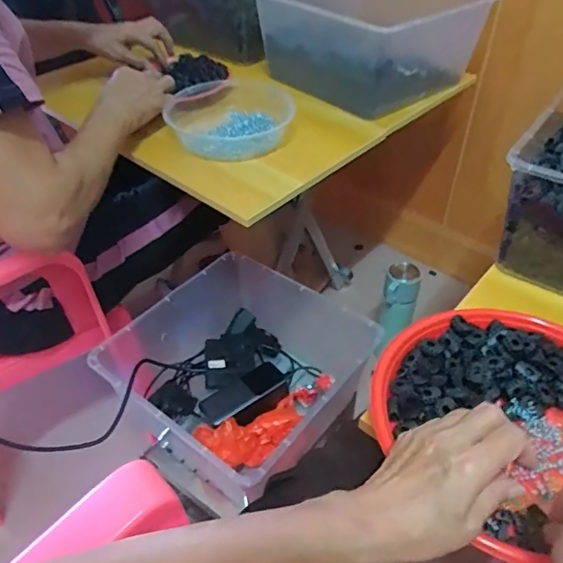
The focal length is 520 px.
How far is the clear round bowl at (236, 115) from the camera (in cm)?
79.1
